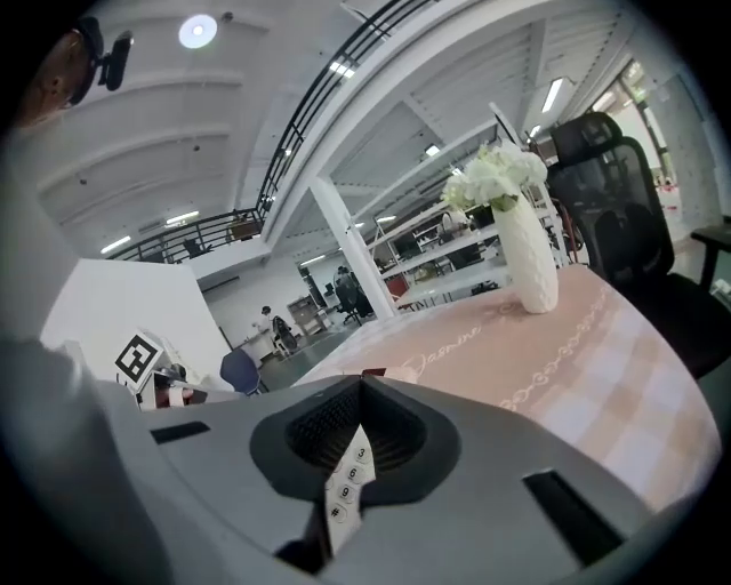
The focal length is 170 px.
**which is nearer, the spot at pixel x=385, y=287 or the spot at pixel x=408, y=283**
The spot at pixel x=385, y=287.

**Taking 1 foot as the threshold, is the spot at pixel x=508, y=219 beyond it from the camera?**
Nope.

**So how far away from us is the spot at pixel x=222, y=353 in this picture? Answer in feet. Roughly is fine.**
Around 5 feet.

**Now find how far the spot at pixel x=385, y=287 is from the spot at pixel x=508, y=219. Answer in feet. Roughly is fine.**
Around 7 feet.

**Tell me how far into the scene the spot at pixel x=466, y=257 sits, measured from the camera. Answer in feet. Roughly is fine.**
Around 8 feet.

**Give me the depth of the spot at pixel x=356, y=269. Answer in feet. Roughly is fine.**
Around 8 feet.

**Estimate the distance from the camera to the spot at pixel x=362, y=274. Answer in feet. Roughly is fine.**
Around 7 feet.

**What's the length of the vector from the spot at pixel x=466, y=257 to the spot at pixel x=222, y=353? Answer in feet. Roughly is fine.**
Around 12 feet.

